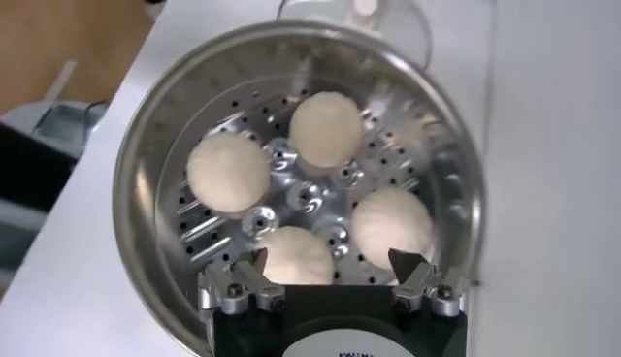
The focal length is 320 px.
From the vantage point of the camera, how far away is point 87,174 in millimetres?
451

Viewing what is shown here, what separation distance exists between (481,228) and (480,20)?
0.555m

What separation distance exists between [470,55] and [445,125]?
0.402 metres

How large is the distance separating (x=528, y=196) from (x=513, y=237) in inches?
3.02

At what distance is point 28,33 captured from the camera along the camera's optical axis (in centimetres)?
132.8

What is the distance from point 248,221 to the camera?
12.10 inches

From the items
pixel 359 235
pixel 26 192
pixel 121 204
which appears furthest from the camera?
pixel 26 192

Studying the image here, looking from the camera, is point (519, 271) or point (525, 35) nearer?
point (519, 271)

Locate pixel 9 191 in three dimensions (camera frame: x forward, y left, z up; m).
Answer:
(0.776, 0.740, -0.023)

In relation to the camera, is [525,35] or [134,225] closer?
[134,225]

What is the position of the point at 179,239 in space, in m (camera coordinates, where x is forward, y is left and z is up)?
(0.292, 0.123, -0.052)

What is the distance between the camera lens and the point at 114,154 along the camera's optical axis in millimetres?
464

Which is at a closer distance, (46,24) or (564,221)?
(564,221)

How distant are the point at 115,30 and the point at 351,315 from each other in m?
1.691

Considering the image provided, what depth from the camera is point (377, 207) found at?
28.9 cm

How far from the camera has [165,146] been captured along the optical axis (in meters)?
0.305

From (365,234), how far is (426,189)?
9.3 cm

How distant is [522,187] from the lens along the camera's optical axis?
51.6cm

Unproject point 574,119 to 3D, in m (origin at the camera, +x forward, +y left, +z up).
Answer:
(0.572, -0.468, 0.112)

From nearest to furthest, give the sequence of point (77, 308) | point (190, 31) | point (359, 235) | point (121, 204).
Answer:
point (121, 204)
point (359, 235)
point (77, 308)
point (190, 31)

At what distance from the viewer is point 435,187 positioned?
331mm

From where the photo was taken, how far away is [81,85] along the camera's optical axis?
4.231ft

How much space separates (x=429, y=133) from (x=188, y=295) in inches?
10.55
